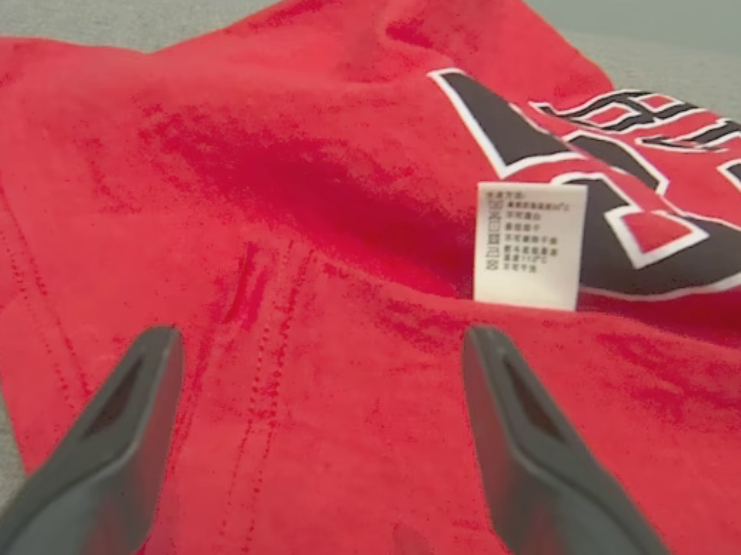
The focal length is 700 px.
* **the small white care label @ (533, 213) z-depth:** 0.172 meters.
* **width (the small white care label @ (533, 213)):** 0.025 meters.
